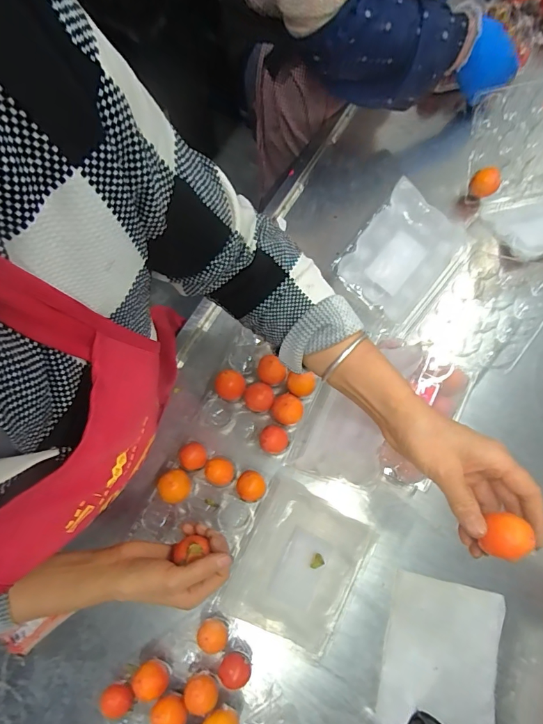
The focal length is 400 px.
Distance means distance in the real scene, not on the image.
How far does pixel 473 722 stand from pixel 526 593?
18.3 cm

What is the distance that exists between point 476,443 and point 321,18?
1.759 feet

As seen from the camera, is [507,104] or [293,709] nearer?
[293,709]

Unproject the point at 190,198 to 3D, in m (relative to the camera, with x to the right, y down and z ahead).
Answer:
(-0.057, -0.112, 0.293)

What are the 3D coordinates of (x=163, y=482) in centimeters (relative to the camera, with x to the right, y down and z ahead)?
(-14.6, 16.5, 51.5)

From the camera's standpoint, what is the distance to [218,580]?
41.2 centimetres

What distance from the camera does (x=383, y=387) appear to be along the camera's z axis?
368mm

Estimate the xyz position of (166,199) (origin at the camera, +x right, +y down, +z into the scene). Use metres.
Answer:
(-0.067, -0.102, 0.267)

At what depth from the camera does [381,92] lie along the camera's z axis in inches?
25.05

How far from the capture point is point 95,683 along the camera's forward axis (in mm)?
483

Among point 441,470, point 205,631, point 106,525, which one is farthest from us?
point 106,525

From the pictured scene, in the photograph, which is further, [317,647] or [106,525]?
[106,525]

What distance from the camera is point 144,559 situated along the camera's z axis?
0.393 m

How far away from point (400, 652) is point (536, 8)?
3.719 feet

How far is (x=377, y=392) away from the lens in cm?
37.0

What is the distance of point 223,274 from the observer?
0.362 metres

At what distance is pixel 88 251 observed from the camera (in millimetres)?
227

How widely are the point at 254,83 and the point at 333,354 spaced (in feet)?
1.969

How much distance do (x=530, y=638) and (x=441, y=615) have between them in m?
0.158

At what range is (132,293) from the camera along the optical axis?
0.281 meters

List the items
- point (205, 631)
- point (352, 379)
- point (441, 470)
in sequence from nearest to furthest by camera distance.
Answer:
point (441, 470)
point (352, 379)
point (205, 631)

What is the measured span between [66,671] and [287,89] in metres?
0.933
